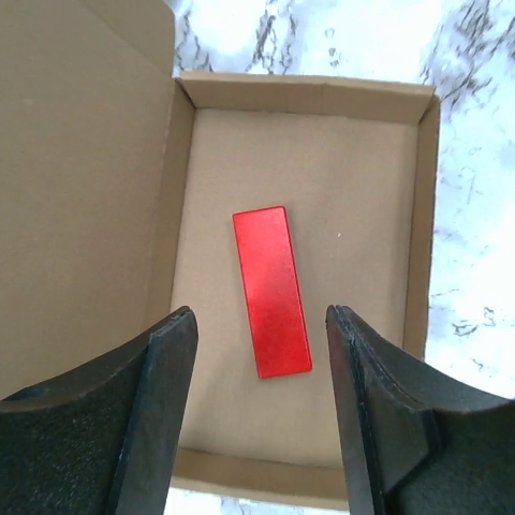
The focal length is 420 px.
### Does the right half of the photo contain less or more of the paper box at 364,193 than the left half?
More.

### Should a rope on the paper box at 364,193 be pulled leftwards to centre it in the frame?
Yes.

